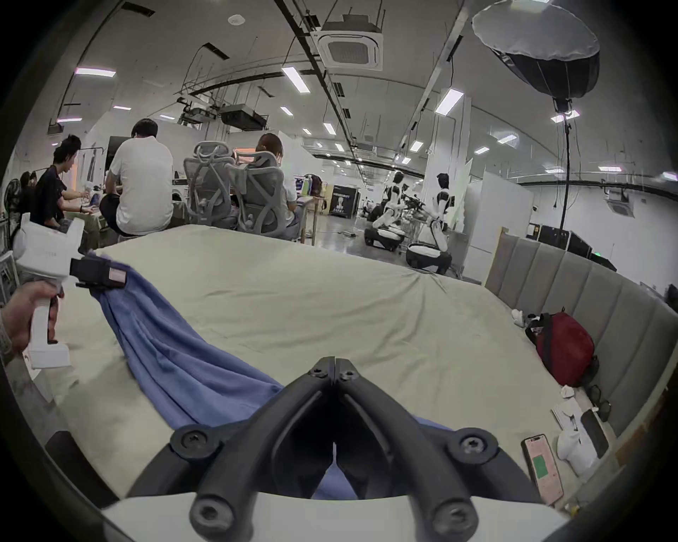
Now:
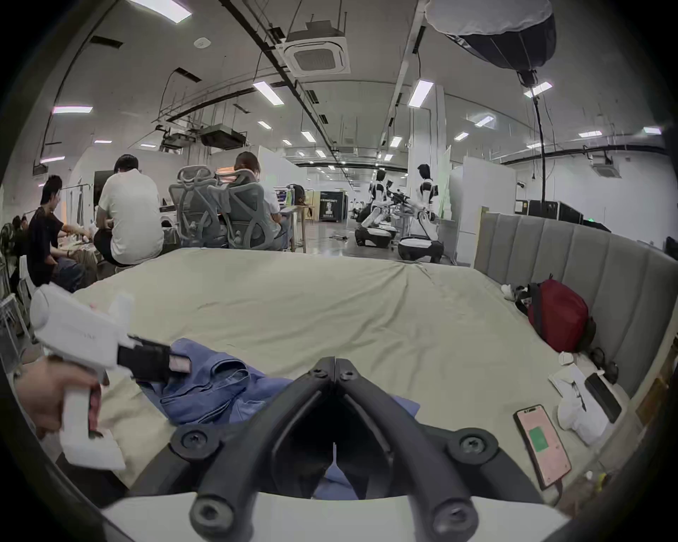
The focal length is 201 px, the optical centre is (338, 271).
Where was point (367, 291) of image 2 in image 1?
[385, 298]
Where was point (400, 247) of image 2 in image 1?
[408, 253]
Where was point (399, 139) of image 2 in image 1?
[420, 144]
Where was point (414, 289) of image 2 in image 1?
[430, 302]
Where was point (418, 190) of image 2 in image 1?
[434, 199]
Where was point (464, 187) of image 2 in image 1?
[480, 202]
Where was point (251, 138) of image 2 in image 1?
[271, 122]
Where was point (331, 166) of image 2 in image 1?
[347, 161]
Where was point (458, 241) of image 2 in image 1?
[467, 256]
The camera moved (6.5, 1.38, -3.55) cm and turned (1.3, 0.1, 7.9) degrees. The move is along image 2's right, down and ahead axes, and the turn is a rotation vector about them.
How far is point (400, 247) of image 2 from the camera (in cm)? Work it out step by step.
Match in image 1: (408, 253)
Lens distortion: small
Without the rotation = (408, 253) rotated by (-1.3, -0.1, -7.9) degrees = (405, 248)
Parallax in x = 405 - 400 = 5 px, too small to triangulate
Depth by eye ≈ 305.3 cm
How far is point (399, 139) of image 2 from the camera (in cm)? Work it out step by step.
Match in image 1: (420, 144)
Lens distortion: too large to triangulate
Depth by eye ≈ 574.1 cm
